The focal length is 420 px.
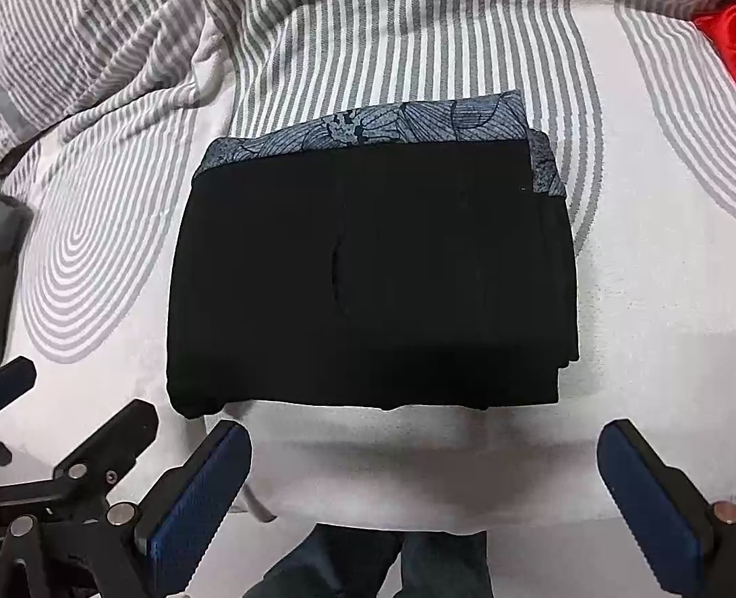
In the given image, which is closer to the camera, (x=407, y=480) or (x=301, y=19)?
(x=407, y=480)

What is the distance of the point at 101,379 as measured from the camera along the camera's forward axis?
1.267 feet

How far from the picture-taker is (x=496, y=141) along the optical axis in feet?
0.769

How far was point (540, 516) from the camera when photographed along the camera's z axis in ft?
0.931

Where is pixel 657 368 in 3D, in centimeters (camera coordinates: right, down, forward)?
(21.5, 5.2, 25.4)

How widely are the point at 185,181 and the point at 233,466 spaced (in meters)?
0.399

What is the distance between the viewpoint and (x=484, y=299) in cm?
22.5

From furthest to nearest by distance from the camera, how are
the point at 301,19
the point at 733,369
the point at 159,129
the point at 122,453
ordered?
the point at 159,129 → the point at 301,19 → the point at 733,369 → the point at 122,453

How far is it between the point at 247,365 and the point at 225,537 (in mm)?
897

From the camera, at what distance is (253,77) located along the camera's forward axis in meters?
0.425

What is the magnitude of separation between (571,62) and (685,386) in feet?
1.010

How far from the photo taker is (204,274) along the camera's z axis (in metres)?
0.277

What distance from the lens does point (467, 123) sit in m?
0.238

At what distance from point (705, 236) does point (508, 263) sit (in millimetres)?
197

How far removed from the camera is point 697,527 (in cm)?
5.2

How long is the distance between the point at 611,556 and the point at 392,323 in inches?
34.06

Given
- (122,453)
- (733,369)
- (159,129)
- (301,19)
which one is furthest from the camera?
(159,129)

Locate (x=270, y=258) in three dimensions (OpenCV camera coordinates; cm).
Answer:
(-6.3, -2.6, 26.3)

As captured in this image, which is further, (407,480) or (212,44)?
(212,44)

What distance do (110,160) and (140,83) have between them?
0.343 ft

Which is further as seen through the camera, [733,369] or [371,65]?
[371,65]

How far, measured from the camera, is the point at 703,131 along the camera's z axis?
264mm

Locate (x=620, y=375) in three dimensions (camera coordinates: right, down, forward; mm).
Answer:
(184, 56, 260)
